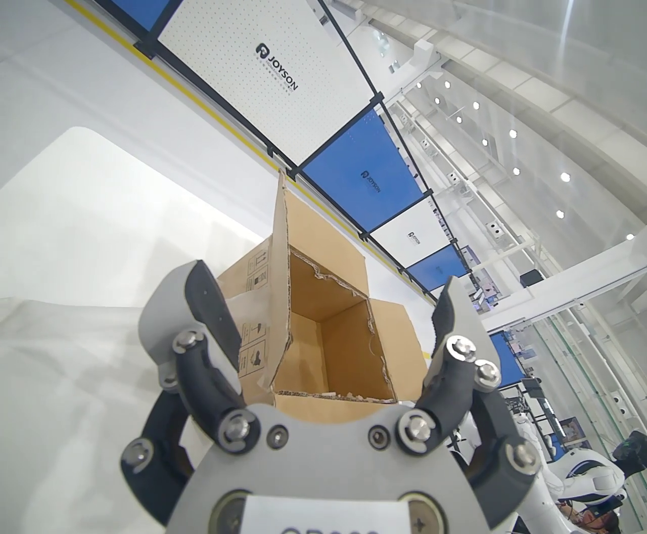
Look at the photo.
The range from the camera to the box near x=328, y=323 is 645 mm.
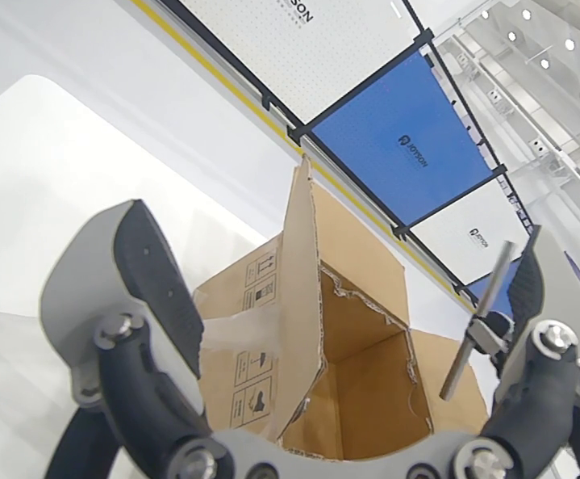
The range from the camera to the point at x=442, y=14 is 6350 mm.
